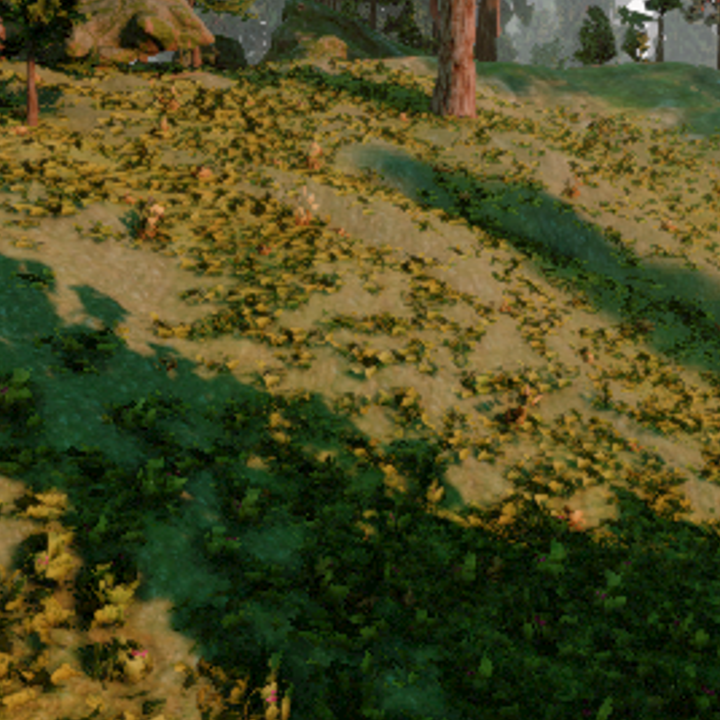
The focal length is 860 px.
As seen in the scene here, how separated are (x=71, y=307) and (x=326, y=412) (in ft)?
14.8

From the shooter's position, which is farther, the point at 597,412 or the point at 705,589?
the point at 597,412

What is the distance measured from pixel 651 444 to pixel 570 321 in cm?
498

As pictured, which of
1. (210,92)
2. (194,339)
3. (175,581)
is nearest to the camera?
(175,581)

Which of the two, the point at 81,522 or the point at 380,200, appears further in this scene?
the point at 380,200

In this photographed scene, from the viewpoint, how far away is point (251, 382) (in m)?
15.0

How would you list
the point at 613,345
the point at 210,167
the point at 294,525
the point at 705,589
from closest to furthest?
1. the point at 294,525
2. the point at 705,589
3. the point at 613,345
4. the point at 210,167

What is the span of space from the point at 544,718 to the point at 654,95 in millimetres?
34313

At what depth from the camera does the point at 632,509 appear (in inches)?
584

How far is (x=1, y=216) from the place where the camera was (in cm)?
1615

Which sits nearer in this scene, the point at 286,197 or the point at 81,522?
the point at 81,522

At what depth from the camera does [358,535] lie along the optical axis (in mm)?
12571

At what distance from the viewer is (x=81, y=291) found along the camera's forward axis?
49.4ft

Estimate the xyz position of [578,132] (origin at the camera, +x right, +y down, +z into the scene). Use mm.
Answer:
(9328, -9657, 34765)

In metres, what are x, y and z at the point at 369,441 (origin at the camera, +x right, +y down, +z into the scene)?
(0.23, 1.31, 14.70)

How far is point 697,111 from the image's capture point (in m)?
36.2

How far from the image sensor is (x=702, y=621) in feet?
40.9

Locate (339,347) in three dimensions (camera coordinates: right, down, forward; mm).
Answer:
(-302, -294, 16189)

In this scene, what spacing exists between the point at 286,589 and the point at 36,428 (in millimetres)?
3816

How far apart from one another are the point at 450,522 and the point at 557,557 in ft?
5.66

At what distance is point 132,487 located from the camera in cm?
1125

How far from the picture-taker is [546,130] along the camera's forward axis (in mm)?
34389

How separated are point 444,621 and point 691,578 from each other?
174 inches
